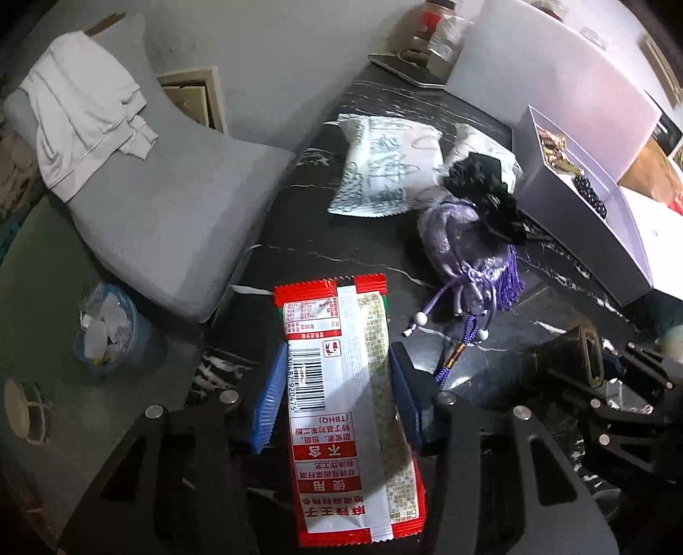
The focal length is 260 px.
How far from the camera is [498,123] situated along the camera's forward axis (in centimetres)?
35.3

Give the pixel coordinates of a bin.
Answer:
(107,329)

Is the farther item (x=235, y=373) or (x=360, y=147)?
(x=360, y=147)

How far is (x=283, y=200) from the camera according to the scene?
20.3 centimetres

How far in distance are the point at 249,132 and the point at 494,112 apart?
85.5cm

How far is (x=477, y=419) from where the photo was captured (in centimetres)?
6.2

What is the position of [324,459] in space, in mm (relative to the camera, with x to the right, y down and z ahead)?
(-5, 77, 92)

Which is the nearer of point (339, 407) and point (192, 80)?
point (339, 407)

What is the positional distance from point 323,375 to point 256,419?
0.142ft

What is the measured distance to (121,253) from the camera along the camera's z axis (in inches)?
20.06

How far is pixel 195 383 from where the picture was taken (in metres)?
0.136

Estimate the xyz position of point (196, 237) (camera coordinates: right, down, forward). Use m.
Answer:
(-0.330, -0.094, 0.555)

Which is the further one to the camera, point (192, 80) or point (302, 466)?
point (192, 80)

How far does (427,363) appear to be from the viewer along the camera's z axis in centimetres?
15.6

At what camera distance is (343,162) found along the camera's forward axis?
231 mm

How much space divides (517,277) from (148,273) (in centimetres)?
66.8

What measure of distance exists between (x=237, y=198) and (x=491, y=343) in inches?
24.72

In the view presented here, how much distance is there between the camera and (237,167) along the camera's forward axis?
66.5 centimetres

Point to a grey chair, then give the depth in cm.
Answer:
(171, 205), 58.6 cm
